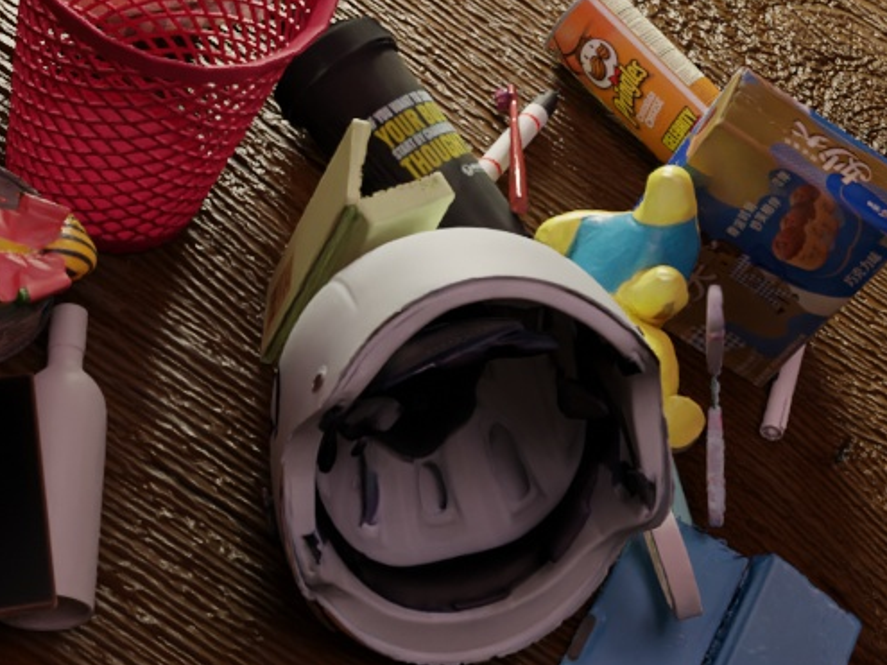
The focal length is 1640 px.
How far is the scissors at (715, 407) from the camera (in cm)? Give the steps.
Opposite edges: (715, 283), (715, 529)
True size parallel to the image plane ≈ 16.8 cm
Size in the image = 529 - 283 = 246 px
Depth = focal length · true size / size in the image = 1640 · 16.8 / 246 = 112.0 cm
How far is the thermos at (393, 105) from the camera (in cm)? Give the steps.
Opposite edges: (357, 16), (510, 232)
True size parallel to the image plane ≈ 18.7 cm
Size in the image = √((510 - 357)² + (232 - 16)²) = 265 px
Depth = focal length · true size / size in the image = 1640 · 18.7 / 265 = 115.7 cm
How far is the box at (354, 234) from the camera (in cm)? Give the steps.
Opposite edges: (365, 120), (268, 363)
True size parallel to the image plane ≈ 16.3 cm
Size in the image = √((365 - 268)² + (363 - 120)²) = 262 px
Depth = focal length · true size / size in the image = 1640 · 16.3 / 262 = 102.0 cm
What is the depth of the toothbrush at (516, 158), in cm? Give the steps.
Opposite edges: (504, 86), (521, 216)
True size parallel to the image plane ≈ 9.6 cm
Size in the image = √((521 - 504)² + (216 - 86)²) = 131 px
Depth = focal length · true size / size in the image = 1640 · 9.6 / 131 = 120.2 cm
